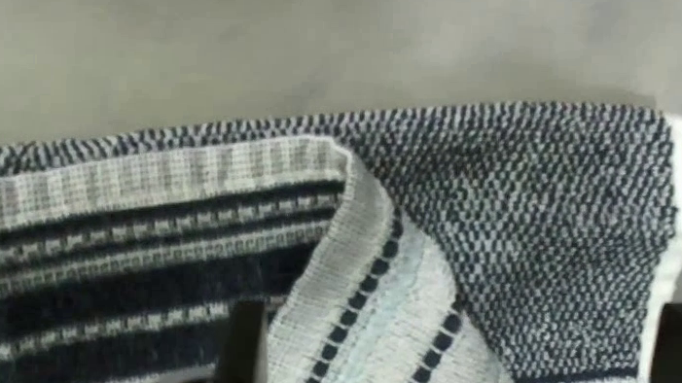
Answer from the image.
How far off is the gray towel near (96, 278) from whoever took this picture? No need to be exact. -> 0.21 m
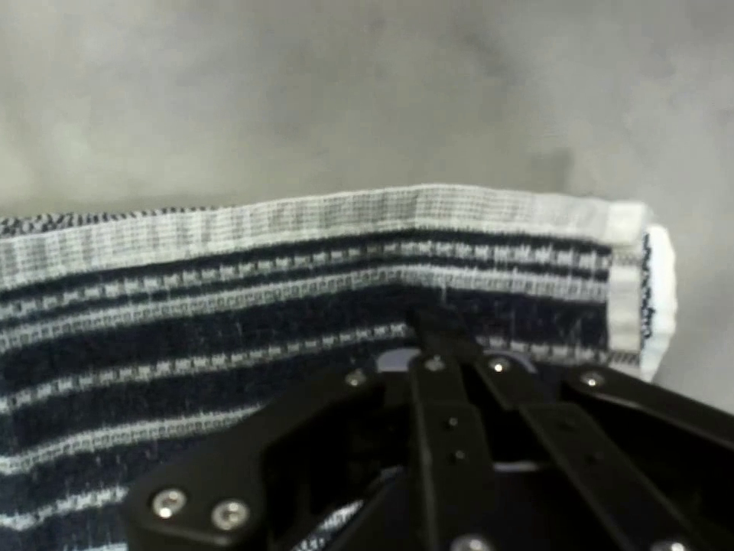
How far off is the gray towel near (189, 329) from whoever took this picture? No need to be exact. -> 0.18 m
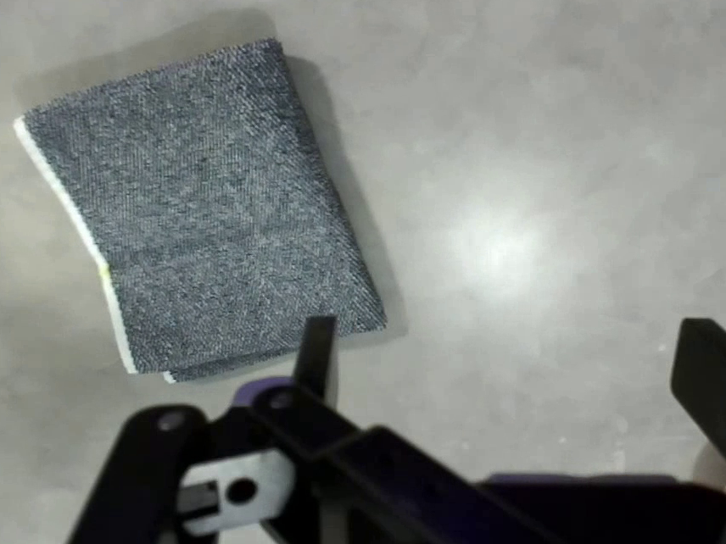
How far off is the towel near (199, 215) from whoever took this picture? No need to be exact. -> 0.49 m
